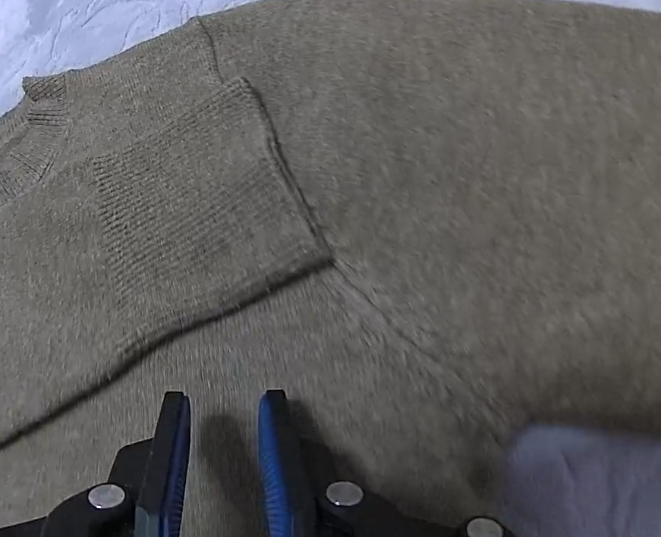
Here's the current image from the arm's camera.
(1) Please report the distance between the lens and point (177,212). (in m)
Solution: 0.159 metres
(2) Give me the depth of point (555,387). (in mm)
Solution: 106 millimetres
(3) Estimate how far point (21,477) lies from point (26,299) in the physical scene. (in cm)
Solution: 7.8 centimetres
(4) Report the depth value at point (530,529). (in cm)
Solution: 9.7 centimetres
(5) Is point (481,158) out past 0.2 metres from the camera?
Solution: no
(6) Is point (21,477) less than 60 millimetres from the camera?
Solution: no
